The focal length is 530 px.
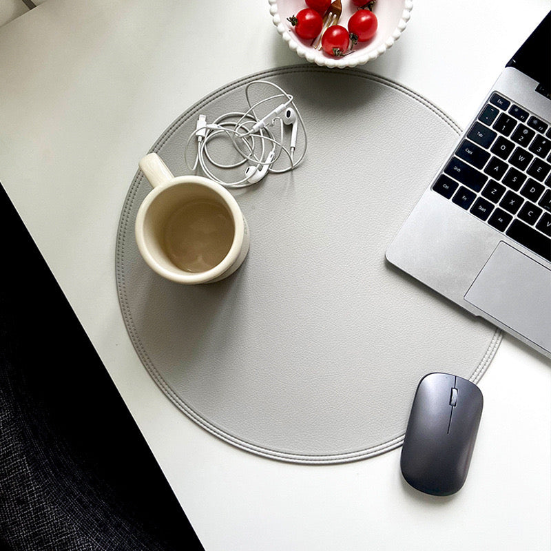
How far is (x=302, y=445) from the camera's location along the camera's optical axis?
2.09 ft

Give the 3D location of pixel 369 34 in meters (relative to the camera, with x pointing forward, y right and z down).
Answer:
(0.63, 0.11, -0.28)

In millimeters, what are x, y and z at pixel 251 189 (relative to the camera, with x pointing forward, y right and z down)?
(658, -29, -107)

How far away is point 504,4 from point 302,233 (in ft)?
1.26

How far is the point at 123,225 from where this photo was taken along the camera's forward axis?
661 millimetres

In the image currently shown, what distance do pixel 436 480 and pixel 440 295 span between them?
0.22 metres

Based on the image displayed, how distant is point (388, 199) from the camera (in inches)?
25.7

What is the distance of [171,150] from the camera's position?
67 cm

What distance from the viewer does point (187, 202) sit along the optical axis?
0.61 meters

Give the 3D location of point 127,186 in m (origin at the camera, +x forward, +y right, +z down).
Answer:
(0.67, -0.18, -0.11)

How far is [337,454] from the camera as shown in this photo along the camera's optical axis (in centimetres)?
64

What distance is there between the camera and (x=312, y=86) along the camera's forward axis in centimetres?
66

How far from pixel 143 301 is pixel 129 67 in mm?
295

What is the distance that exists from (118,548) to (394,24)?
716 mm

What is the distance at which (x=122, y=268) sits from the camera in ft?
2.16

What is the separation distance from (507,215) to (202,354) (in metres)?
0.40

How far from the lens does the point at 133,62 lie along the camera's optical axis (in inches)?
26.4

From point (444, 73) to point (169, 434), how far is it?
0.56m
